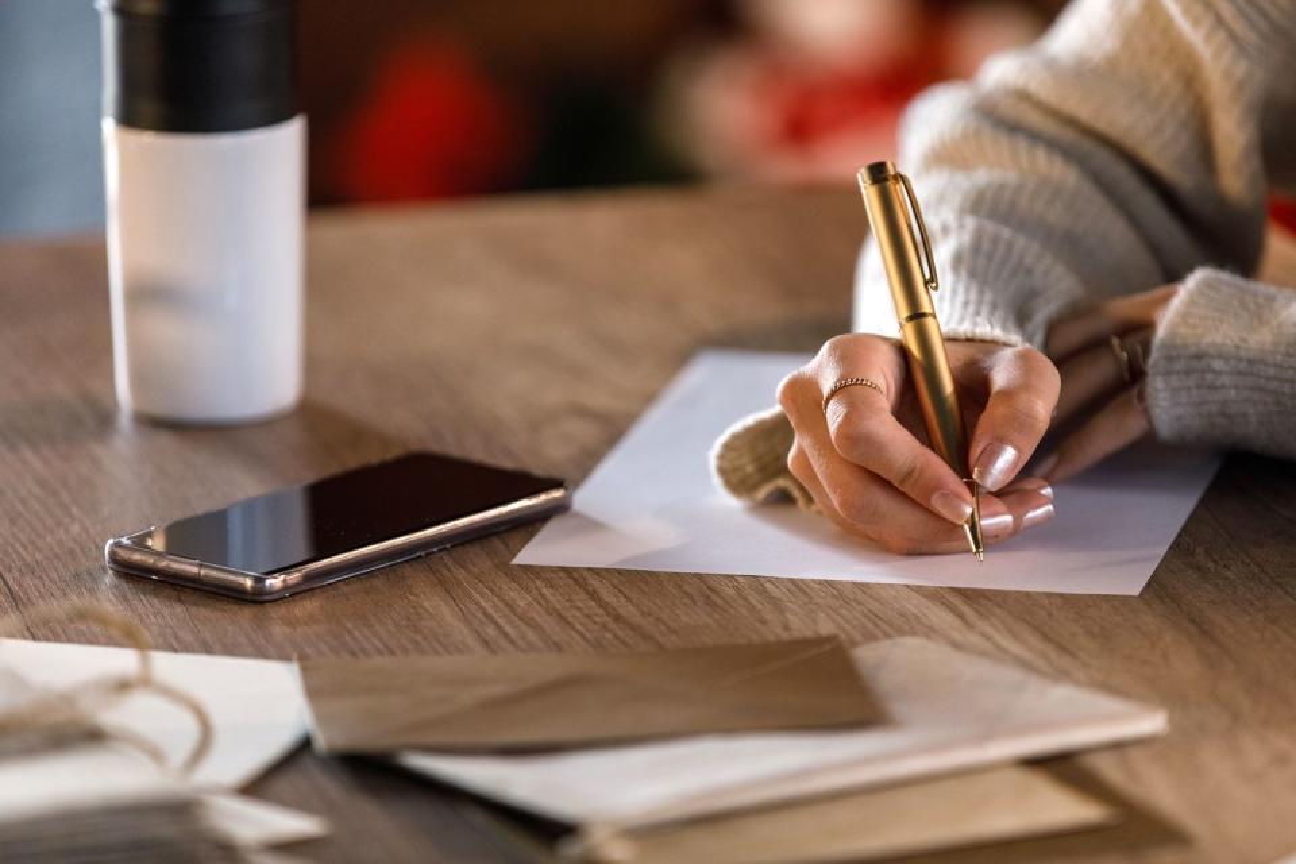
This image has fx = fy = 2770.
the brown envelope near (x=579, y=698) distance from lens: 75.6 centimeters
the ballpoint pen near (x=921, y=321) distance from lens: 89.5 centimeters
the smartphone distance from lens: 88.6 centimeters
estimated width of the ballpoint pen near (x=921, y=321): 1.2 centimeters
